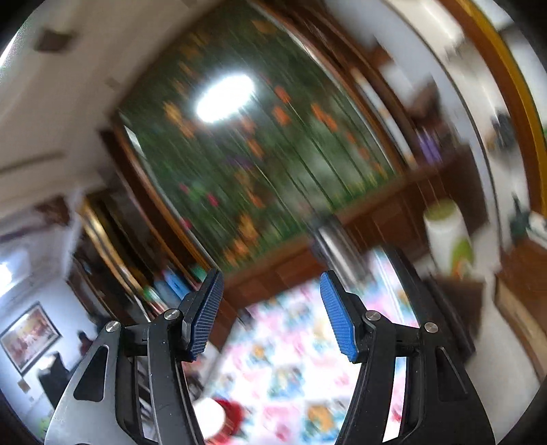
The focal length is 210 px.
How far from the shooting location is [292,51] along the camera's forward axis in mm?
1161

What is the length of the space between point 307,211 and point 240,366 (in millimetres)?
1165

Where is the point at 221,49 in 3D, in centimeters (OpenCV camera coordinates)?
(-38.6, -138.5, 121.4)

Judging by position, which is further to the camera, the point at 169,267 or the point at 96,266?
the point at 96,266

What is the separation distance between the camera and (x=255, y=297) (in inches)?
70.90

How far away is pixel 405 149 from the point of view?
4.235 feet

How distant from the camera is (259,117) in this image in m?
1.369

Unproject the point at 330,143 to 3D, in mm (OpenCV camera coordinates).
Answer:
(425, -564, 1374)

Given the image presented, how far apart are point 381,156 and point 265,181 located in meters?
0.876

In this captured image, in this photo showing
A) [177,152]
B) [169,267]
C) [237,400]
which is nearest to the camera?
[237,400]

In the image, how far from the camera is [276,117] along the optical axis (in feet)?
4.446

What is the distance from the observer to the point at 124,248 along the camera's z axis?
2.097 meters

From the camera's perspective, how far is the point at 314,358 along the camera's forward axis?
0.527m

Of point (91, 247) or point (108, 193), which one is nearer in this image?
point (108, 193)

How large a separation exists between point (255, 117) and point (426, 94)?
1257 millimetres

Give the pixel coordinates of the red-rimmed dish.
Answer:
(229, 416)

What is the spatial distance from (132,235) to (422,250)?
3.129 m

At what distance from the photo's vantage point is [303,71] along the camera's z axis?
47.73 inches
